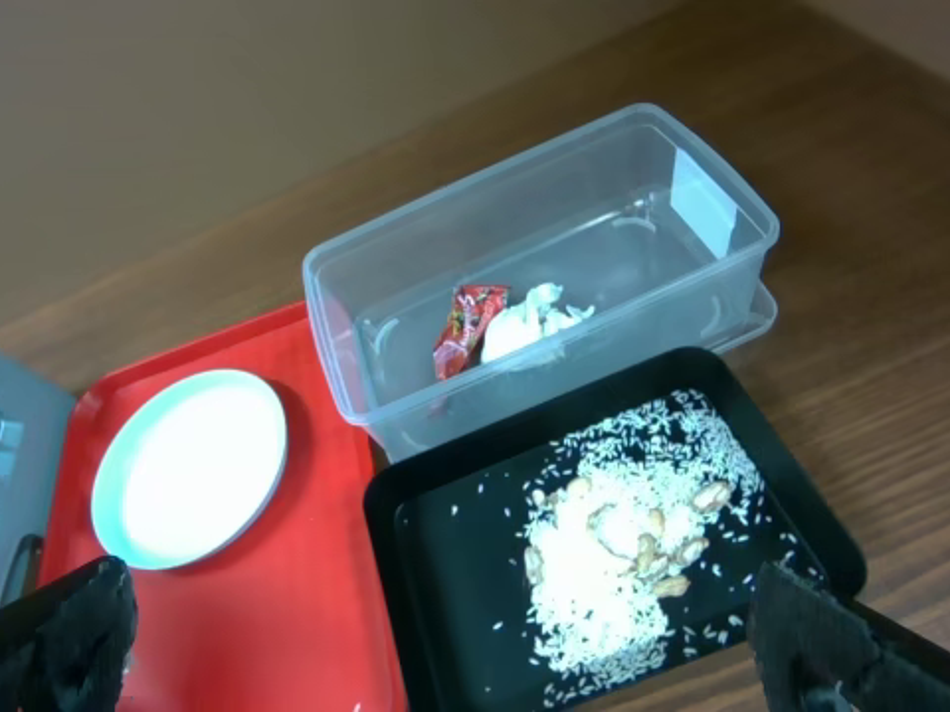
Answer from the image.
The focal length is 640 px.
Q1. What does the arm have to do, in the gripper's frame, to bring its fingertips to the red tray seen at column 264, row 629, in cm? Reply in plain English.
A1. 12.8 centimetres to the left, 29.7 centimetres down and 26.0 centimetres forward in the hand's frame.

